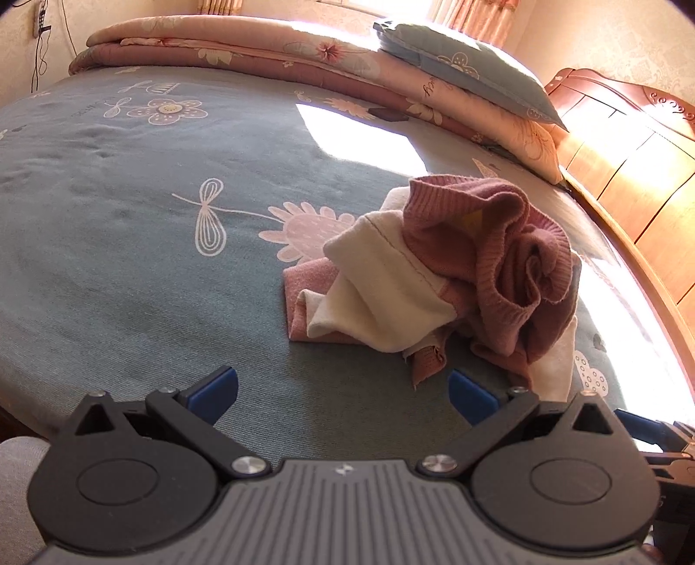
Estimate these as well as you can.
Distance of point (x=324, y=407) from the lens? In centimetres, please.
22.7
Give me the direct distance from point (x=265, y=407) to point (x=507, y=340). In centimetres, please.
18.8
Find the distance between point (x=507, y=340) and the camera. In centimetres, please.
22.7
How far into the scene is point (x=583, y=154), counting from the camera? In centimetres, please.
95.3
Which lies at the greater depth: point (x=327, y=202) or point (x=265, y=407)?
point (x=327, y=202)
